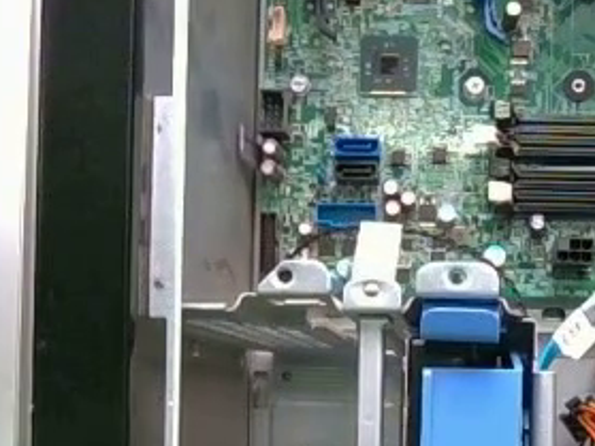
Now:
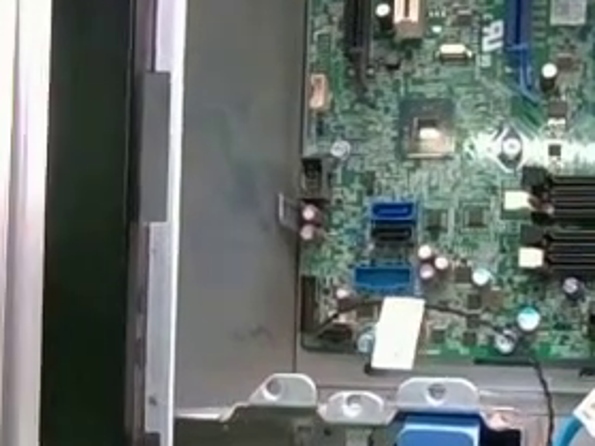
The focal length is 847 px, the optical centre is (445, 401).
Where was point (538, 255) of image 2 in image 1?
[507, 188]
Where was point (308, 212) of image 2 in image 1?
[268, 145]
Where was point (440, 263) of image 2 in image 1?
[406, 199]
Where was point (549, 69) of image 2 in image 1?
[513, 7]
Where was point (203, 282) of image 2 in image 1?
hidden
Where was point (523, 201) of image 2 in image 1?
[490, 136]
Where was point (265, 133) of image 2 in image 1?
[227, 58]
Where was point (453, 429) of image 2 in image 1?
[477, 311]
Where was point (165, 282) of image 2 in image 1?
[171, 160]
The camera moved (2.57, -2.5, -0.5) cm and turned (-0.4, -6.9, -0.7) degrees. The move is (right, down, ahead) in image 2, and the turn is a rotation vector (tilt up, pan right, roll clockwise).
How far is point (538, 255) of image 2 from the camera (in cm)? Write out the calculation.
In image 1: (507, 188)
Lens distortion: small
Without the rotation = (507, 188) rotated by (0.4, 6.9, 0.7) degrees = (614, 180)
Shift in x = 614 - 538 = 76 px
Pixels from centre = 614 - 445 = 169 px
Depth = (focal length * move right - pixels from centre * move ahead) / shift = (847 * 2.57 - 169 * (-0.5)) / 76 = (2176.79 - (-84.5)) / 76 = 2261.29 / 76 = 29.8 cm
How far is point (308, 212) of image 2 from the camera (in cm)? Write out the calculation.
In image 1: (268, 145)
Lens distortion: small
Without the rotation = (268, 145) rotated by (0.4, 6.9, 0.7) degrees = (375, 142)
Shift in y = 142 - 212 = -70 px
Pixels from centre = 142 - 401 = -259 px
Depth = (focal length * move down - pixels from centre * move ahead) / shift = (847 * (-2.5) - (-259) * (-0.5)) / (-70) = (-2117.5 - 129.5) / (-70) = -2247 / (-70) = 32.1 cm
